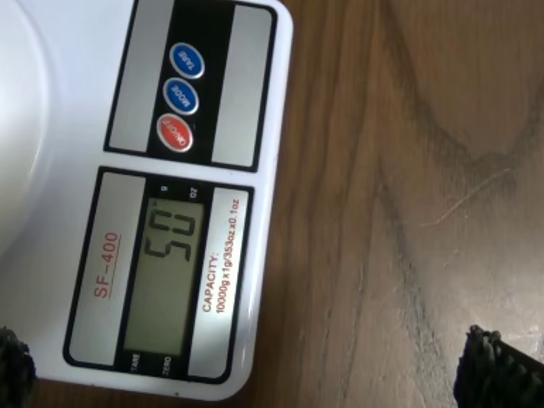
- Please report the distance between the lens and the spot at pixel 341,233. [millimetres]
- 176 millimetres.
- What is the depth value of the spot at pixel 426,239? [millimetres]
- 176 millimetres.
- Under 300 millimetres from the camera, the spot at pixel 358,108? Return a boolean.
- True
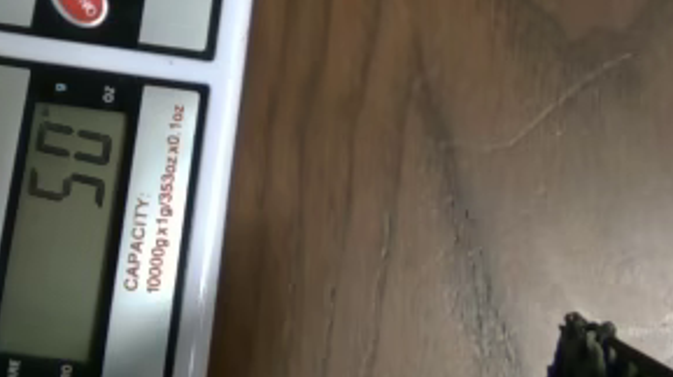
- Please report the distance between the lens and the spot at pixel 124,308. [millimetres]
- 153 millimetres.
- What is the depth value of the spot at pixel 129,343? [millimetres]
- 152 millimetres.
- Under 70 millimetres from the camera, the spot at pixel 234,45? Return a boolean.
- False
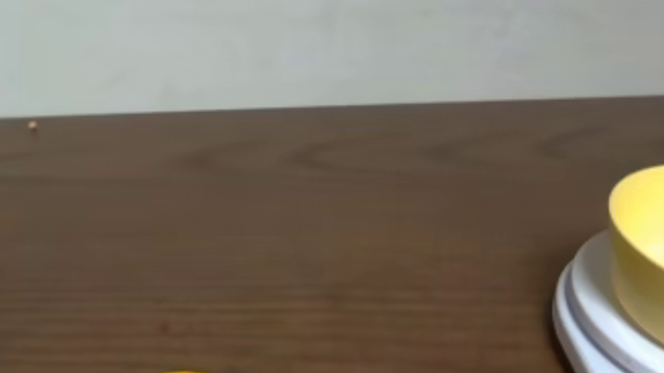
- Please report the distance between the lens and the spot at pixel 561,189. [millimetres]
- 496 millimetres.
- What is the depth value of the spot at pixel 559,155? [millimetres]
- 542 millimetres.
- Under 1000 millimetres from the camera, the spot at pixel 283,65? Return a boolean.
- True
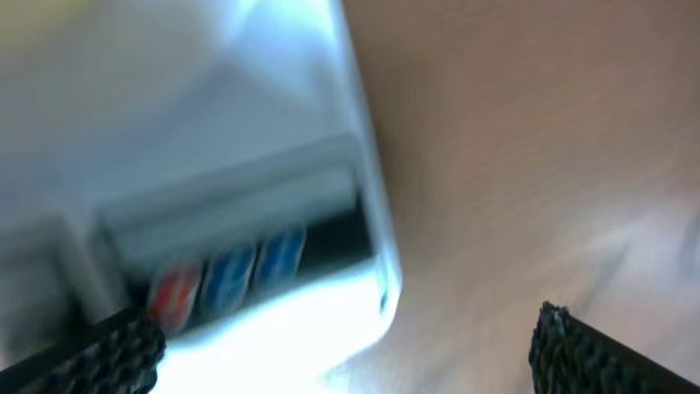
- Please report the distance between the lens and the spot at pixel 278,348. [millimetres]
- 113 millimetres.
- What is the depth value of the spot at pixel 220,205? [millimetres]
- 99 millimetres.
- Under 90 millimetres from the camera, the spot at pixel 437,67? Return a boolean.
- False
